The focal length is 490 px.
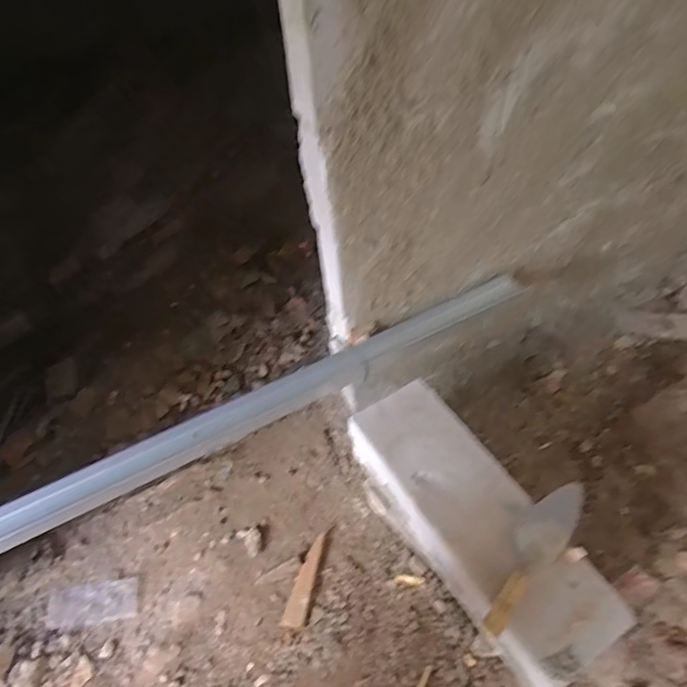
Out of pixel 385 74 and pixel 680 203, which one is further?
pixel 680 203

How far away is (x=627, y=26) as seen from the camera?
842mm

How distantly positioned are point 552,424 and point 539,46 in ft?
2.91

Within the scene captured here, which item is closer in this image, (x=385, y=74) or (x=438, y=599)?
(x=385, y=74)

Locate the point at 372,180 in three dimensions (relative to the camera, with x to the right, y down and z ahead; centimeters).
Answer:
(4.9, -27.0, 81.4)

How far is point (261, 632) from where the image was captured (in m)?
1.04

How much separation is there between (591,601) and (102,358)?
1.39 m

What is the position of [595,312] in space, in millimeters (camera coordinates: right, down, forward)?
(771, -96, 1501)

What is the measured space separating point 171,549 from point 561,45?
128.7 cm

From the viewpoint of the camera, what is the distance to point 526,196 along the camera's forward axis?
1027 millimetres

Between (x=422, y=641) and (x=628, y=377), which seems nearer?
(x=422, y=641)

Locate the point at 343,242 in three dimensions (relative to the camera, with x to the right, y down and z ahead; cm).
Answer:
(0.1, -18.1, 88.0)

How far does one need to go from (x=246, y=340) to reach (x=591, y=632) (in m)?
1.15

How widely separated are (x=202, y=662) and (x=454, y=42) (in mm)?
1232

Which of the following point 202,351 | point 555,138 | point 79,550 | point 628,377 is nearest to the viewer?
point 555,138

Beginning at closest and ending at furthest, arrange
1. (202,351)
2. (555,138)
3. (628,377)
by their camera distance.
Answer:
(555,138) < (628,377) < (202,351)

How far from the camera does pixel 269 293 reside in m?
1.68

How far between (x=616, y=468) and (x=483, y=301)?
540 millimetres

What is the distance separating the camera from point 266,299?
1664 millimetres

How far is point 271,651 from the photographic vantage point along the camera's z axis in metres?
1.02

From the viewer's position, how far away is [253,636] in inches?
41.05

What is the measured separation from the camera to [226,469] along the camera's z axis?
4.140 feet

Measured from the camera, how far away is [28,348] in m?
1.71
